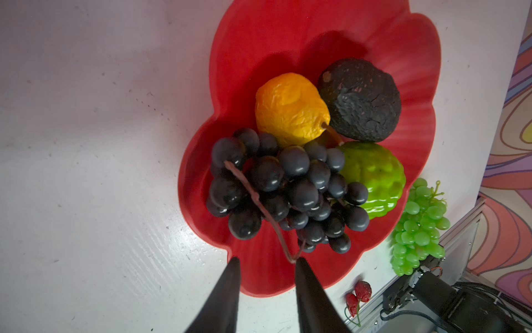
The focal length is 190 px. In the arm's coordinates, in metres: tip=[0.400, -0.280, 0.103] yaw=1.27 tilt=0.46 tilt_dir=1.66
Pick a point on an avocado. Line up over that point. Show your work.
Avocado: at (359, 93)
Going straight down, the gripper lands at: (223, 195)
Gap right in the image ≈ 0.090 m
Gap up in the image ≈ 0.084 m
Image right, in the arm's axes = (cos(yaw), sin(yaw)) = (cos(1.27), sin(1.27)) = (0.296, 0.955)
Image up, in the arm's axes = (-sin(yaw), cos(yaw)) = (-0.955, 0.296)
Move = gap right × image right + gap up × image up = 0.090 × (0.296, 0.955) + 0.084 × (-0.955, 0.296) = (-0.054, 0.111) m
Goal = tip + move = (0.400, -0.280) + (-0.054, 0.111) = (0.346, -0.169) m
Length of the move = √((-0.054)² + 0.111²) = 0.123 m
Lined up before the move (within 0.02 m)? 0.123 ≥ 0.02, so no
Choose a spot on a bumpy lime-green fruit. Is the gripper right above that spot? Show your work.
Bumpy lime-green fruit: at (374, 168)
Going straight down, the gripper lands at: (223, 195)
Gap right in the image ≈ 0.114 m
Gap up in the image ≈ 0.027 m
Image right, in the arm's axes = (cos(yaw), sin(yaw)) = (cos(1.27), sin(1.27)) = (0.296, 0.955)
Image up, in the arm's axes = (-sin(yaw), cos(yaw)) = (-0.955, 0.296)
Move = gap right × image right + gap up × image up = 0.114 × (0.296, 0.955) + 0.027 × (-0.955, 0.296) = (0.008, 0.117) m
Goal = tip + move = (0.400, -0.280) + (0.008, 0.117) = (0.408, -0.163) m
Length of the move = √(0.008² + 0.117²) = 0.117 m
Lined up (within 0.02 m)? 0.117 ≥ 0.02, so no
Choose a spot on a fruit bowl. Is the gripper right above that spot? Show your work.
Fruit bowl: at (274, 38)
Going straight down, the gripper lands at: (223, 195)
Gap right in the image ≈ 0.033 m
Gap up in the image ≈ 0.114 m
Image right, in the arm's axes = (cos(yaw), sin(yaw)) = (cos(1.27), sin(1.27)) = (0.296, 0.955)
Image up, in the arm's axes = (-sin(yaw), cos(yaw)) = (-0.955, 0.296)
Move = gap right × image right + gap up × image up = 0.033 × (0.296, 0.955) + 0.114 × (-0.955, 0.296) = (-0.099, 0.065) m
Goal = tip + move = (0.400, -0.280) + (-0.099, 0.065) = (0.301, -0.215) m
Length of the move = √((-0.099)² + 0.065²) = 0.118 m
Lined up (within 0.02 m)? 0.118 ≥ 0.02, so no
